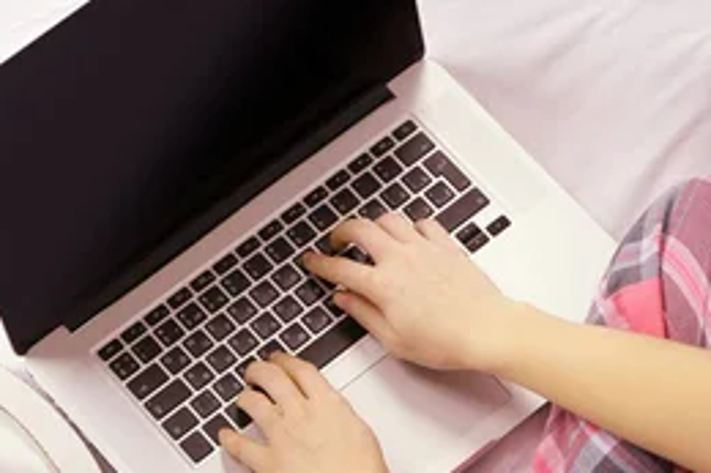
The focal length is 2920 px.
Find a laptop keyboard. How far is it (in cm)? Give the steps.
Location: (280, 291)
Edge pixels: (138, 400), (449, 159)
Size in pixels = √((449 - 138)² + (400 - 159)²) = 393 px
Real size ≈ 27.2 cm
Depth = focal length × real size / size in pixels = 2920 × 27.2 / 393 = 202.1 cm
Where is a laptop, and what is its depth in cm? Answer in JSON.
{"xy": [233, 190], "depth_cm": 204.1}
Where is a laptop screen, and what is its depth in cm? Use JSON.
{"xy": [181, 86], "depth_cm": 194.0}
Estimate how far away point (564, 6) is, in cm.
216.9
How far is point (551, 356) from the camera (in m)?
1.93
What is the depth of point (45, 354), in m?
2.00
